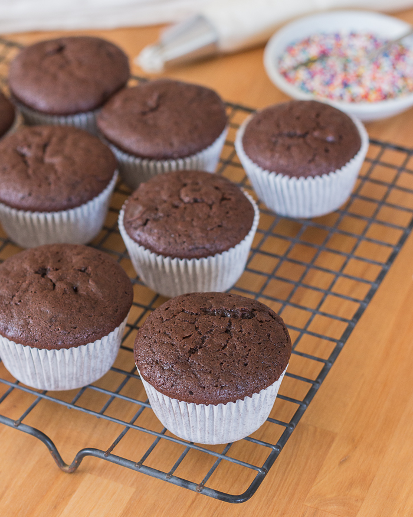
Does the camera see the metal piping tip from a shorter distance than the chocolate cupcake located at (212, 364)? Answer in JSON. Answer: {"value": false}
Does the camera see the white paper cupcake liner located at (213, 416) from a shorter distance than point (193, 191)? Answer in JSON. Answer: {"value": true}
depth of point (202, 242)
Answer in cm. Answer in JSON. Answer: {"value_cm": 46.1}
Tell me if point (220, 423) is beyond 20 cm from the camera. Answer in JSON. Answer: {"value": true}
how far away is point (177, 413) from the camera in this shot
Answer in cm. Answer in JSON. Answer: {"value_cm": 40.7}
